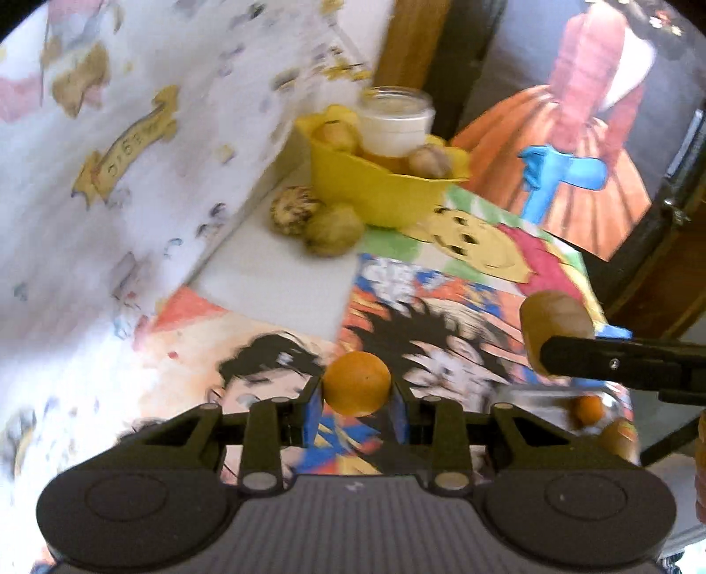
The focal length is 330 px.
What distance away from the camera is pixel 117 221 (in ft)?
0.371

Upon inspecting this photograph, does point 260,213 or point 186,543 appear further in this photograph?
point 260,213

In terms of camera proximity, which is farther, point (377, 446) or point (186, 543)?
point (377, 446)

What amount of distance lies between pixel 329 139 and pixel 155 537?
14.14 inches

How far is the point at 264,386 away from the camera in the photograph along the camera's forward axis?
22.6 centimetres

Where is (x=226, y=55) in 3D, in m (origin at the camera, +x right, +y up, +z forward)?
(-0.080, 0.155, 0.146)

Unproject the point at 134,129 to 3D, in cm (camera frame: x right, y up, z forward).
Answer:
(-9.2, 7.3, 9.8)

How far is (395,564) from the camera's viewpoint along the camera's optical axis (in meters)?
0.037

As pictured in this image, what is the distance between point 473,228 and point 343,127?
0.782 ft

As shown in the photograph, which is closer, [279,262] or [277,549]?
[277,549]

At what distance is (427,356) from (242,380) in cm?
15.5

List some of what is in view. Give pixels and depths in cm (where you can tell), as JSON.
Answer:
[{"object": "small orange fruit", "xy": [356, 383], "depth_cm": 13.9}, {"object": "white jar", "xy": [394, 118], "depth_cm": 28.6}, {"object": "cartoon-print cloth", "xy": [110, 154], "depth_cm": 9.1}, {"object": "yellow bowl", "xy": [379, 188], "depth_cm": 30.9}, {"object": "wooden post", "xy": [410, 39], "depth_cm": 34.3}, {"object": "clear container", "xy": [587, 408]}]

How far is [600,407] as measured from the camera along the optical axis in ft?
0.818

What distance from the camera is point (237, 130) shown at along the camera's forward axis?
20.8cm

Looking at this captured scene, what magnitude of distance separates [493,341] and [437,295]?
7.6 cm

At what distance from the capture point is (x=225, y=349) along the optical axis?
0.773 ft

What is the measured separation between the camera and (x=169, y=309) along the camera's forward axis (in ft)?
0.761

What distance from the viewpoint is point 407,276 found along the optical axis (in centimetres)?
33.6
